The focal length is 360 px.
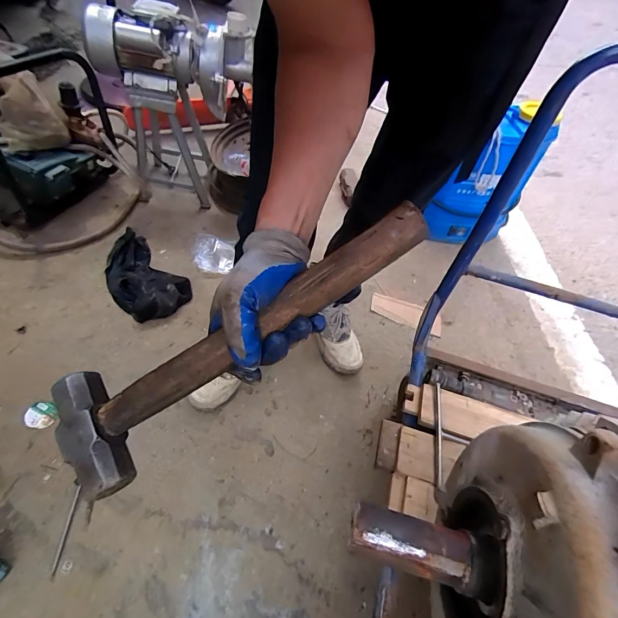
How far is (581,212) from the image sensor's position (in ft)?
5.436

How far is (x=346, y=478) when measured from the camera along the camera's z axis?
825mm

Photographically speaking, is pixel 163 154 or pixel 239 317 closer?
pixel 239 317

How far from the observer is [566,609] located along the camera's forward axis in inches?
9.35

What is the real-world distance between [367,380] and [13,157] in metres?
1.016

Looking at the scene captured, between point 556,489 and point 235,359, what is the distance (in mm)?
275

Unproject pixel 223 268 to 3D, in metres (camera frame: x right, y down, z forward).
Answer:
(-0.271, -0.128, 1.145)

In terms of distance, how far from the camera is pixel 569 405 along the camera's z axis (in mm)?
726

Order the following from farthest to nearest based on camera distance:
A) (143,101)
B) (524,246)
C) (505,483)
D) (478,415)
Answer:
(524,246), (143,101), (478,415), (505,483)

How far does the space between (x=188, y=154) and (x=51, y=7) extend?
26.75 inches

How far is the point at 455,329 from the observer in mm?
1153

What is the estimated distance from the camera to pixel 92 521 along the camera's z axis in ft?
2.244

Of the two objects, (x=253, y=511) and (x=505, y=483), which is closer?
(x=505, y=483)

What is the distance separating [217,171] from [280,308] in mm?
1105

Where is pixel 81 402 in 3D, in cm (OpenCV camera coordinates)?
(-21.8, 8.9, 34.7)

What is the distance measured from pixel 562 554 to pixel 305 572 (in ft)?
1.901

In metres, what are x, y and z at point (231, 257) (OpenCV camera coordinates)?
(-0.251, -0.167, 1.172)

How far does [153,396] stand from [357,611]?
0.611 m

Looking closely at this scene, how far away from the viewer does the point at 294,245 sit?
342 millimetres

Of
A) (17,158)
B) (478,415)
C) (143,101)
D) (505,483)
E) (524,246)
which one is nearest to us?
(505,483)

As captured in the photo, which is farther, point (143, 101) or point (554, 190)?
point (554, 190)

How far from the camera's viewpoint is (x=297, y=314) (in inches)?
12.64

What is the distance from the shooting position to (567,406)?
72.4 cm
